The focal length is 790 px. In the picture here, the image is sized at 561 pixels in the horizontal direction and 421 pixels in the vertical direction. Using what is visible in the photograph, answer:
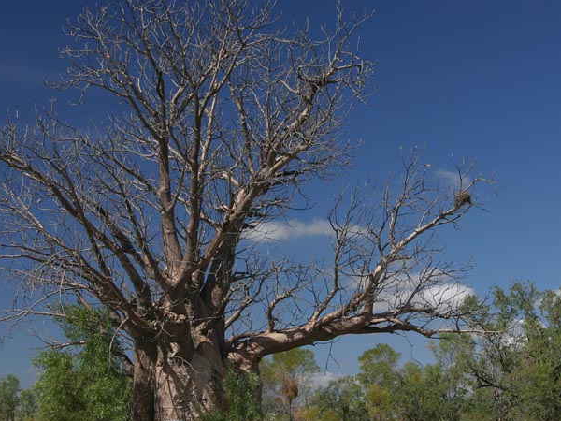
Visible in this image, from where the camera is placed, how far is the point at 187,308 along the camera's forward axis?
13569 mm

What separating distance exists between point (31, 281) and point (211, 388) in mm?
3609

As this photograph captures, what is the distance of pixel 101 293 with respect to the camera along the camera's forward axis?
13.4m

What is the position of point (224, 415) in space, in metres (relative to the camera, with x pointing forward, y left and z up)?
(13.69, 0.97, -3.57)

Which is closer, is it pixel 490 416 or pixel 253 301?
pixel 253 301

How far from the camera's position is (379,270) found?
555 inches

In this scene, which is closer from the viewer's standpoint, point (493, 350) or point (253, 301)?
point (253, 301)

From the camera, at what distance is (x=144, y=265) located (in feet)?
44.9

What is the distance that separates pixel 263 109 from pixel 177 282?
138 inches

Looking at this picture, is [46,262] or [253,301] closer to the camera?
[46,262]

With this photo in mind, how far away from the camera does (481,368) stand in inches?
768

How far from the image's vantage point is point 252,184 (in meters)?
14.1

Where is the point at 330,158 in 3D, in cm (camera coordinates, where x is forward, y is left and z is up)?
(1486, -94, 97)

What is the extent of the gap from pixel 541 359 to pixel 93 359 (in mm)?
12404

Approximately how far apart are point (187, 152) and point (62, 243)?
2.56 m

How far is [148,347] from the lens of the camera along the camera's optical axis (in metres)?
14.1

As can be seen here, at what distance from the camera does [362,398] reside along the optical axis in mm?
41485

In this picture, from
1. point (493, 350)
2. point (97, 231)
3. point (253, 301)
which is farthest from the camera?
point (493, 350)

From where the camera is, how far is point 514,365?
18.7 meters

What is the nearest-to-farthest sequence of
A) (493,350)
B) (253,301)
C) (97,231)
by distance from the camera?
(97,231) < (253,301) < (493,350)

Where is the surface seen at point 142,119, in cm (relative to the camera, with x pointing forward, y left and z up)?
(1337, 231, 152)

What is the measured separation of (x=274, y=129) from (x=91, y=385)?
217 inches

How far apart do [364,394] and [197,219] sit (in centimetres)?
3020
